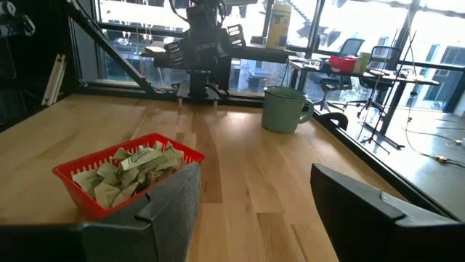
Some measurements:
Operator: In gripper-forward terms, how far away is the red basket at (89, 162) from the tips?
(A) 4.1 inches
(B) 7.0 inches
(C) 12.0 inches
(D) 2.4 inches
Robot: B
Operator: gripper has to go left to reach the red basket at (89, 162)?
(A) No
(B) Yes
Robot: B
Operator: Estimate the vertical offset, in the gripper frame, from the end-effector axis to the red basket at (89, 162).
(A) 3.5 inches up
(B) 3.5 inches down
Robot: B
